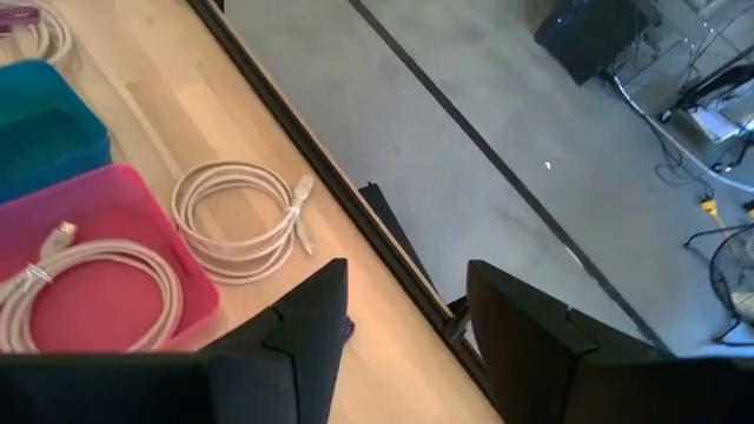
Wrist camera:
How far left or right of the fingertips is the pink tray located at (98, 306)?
28.7 cm to the left or so.

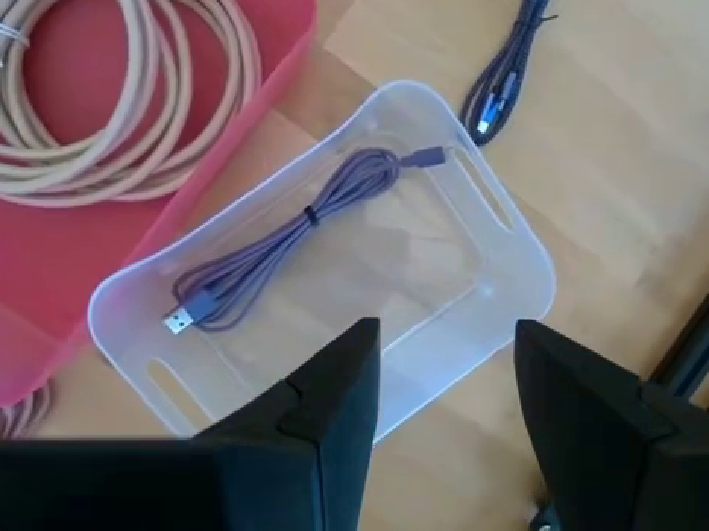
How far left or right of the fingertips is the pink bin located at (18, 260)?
23.8 cm to the left or so.

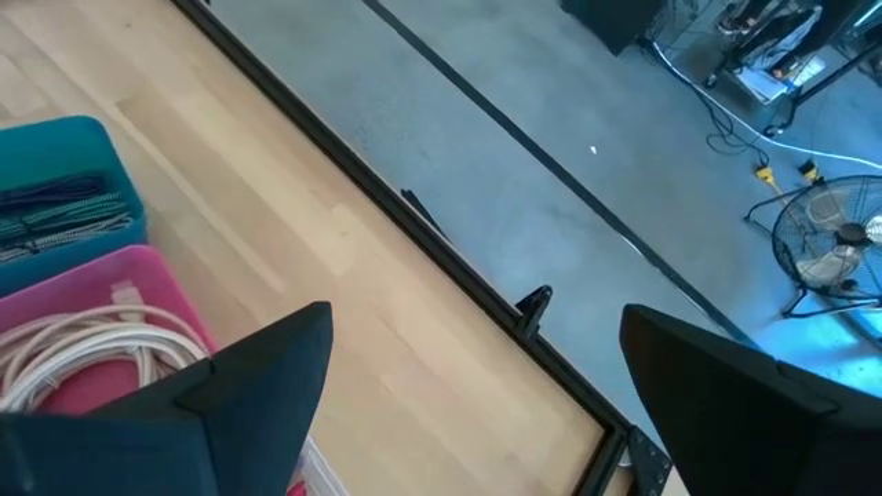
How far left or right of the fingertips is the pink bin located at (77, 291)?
30.7 cm to the left or so.

